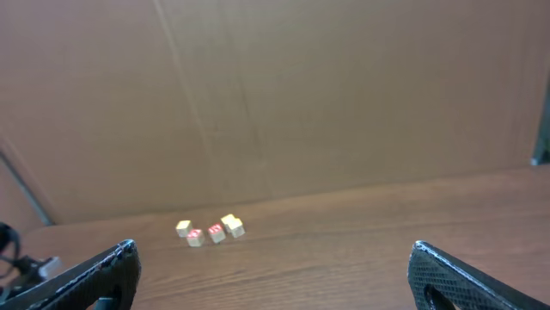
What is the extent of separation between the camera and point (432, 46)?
587mm

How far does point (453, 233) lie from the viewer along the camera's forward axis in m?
0.550

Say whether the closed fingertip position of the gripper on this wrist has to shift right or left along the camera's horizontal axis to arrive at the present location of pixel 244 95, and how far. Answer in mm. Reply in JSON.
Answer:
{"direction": "left", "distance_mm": 68}

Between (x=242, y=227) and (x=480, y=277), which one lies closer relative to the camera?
(x=480, y=277)

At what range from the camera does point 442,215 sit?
23.54 inches

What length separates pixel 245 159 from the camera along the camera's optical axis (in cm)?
76.3

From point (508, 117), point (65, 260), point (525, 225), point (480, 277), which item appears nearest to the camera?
point (480, 277)

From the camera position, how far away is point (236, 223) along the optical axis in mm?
695

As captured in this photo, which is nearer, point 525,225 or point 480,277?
point 480,277

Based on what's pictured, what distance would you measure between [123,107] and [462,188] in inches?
34.59

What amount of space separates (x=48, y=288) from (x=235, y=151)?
69.6 cm

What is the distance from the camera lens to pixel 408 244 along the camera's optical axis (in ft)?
1.819

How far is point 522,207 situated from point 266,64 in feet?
2.029

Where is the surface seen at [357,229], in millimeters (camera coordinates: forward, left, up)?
(624, -191, -169)

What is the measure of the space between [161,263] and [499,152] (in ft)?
2.835

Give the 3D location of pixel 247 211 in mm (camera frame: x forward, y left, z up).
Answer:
(784, 69, -161)

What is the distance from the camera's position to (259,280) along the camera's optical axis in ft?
1.847

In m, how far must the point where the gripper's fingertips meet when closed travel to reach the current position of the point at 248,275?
0.534

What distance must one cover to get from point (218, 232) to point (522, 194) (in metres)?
0.689

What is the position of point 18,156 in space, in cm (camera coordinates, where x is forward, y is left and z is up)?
(86.8, 79.9, -0.7)

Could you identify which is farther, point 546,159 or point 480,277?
point 546,159

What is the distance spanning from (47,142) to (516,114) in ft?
4.096

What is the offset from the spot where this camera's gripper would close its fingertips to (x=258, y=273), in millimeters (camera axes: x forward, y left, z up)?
(485, 30, -214)

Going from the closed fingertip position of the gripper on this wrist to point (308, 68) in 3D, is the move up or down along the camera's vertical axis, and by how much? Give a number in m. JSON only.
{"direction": "up", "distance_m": 0.229}

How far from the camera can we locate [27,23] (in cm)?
66.7

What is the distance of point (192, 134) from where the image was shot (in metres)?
0.749

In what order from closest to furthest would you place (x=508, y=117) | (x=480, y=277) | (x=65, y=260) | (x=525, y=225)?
(x=480, y=277)
(x=525, y=225)
(x=508, y=117)
(x=65, y=260)
